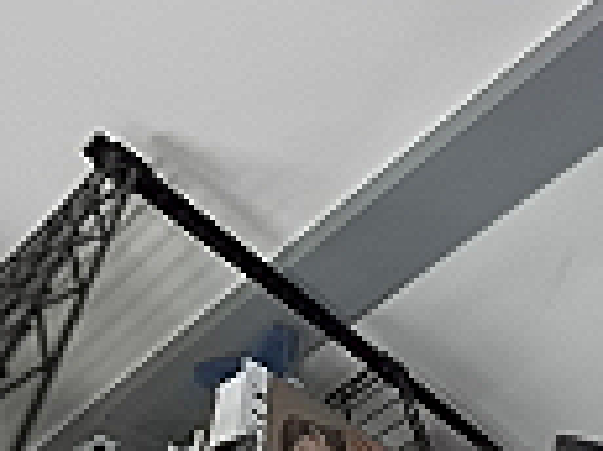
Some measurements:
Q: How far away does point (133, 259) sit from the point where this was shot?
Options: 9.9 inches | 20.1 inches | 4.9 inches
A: 20.1 inches
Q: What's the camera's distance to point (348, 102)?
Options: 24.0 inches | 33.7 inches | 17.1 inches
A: 17.1 inches
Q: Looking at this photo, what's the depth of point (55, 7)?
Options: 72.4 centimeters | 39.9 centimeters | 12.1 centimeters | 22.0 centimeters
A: 39.9 centimeters
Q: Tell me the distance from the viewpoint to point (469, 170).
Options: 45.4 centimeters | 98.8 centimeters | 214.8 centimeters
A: 45.4 centimeters
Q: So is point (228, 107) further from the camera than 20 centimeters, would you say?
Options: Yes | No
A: Yes
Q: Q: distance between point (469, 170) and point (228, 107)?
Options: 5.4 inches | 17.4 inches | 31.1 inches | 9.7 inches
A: 9.7 inches
